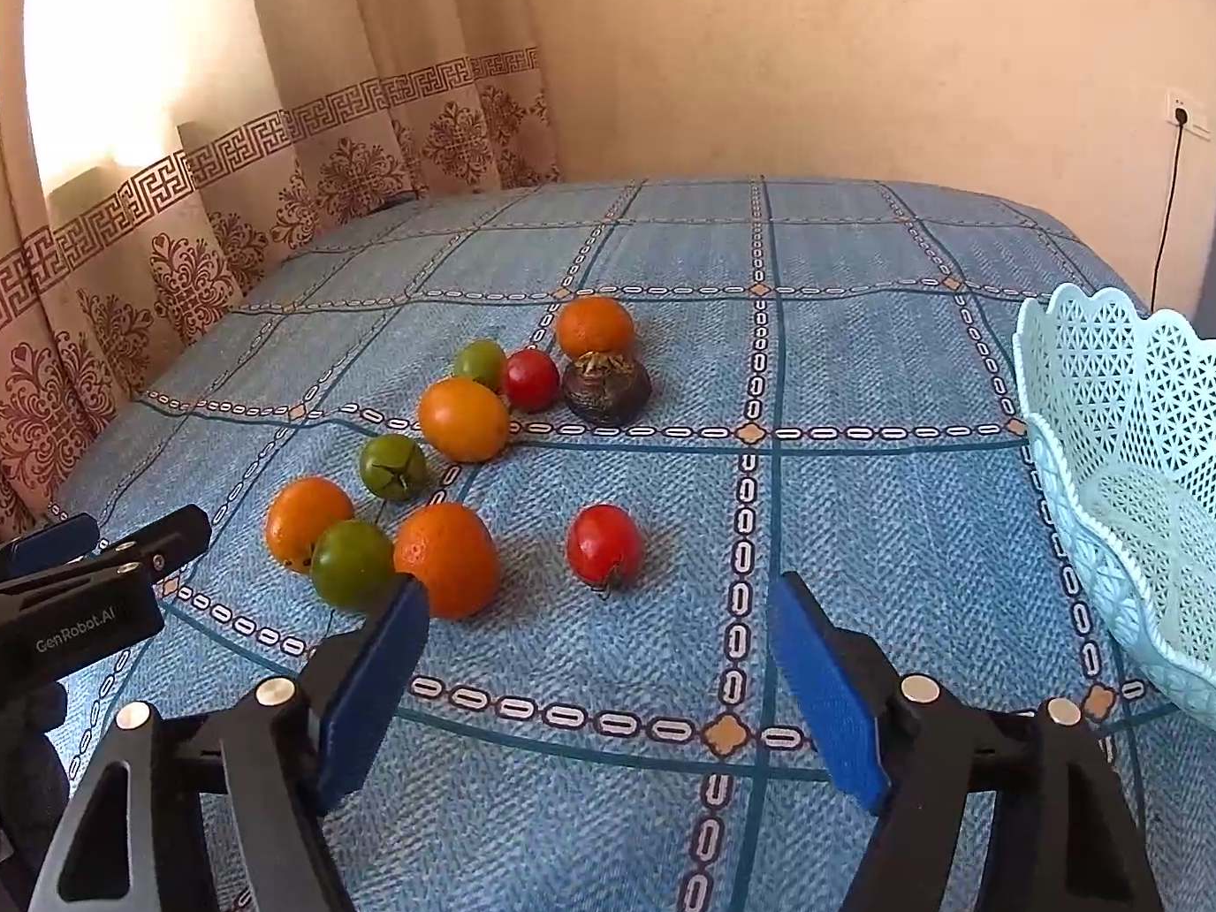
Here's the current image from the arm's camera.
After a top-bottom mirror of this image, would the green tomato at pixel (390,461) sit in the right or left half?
Left
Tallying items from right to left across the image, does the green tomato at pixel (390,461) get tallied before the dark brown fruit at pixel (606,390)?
No
